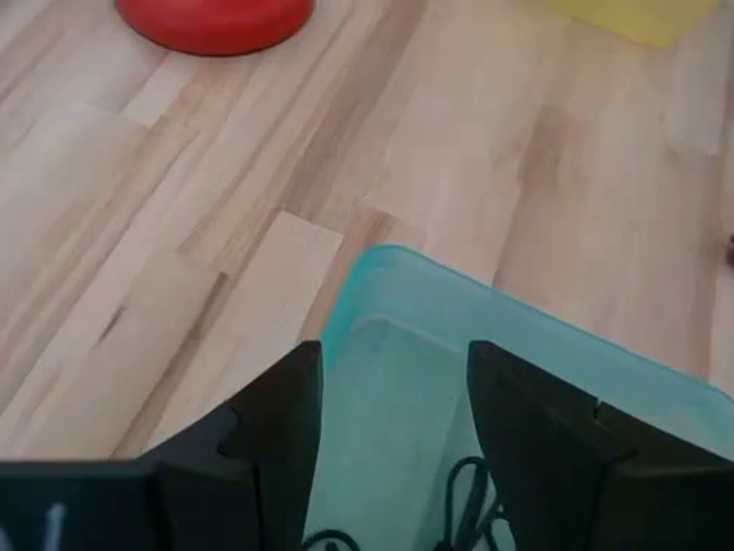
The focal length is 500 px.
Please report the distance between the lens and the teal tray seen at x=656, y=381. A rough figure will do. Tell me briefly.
About 9in from the camera.
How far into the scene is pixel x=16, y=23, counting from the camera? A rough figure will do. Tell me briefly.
13in.
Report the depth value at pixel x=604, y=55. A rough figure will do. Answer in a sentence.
It's roughly 16in from the lens.
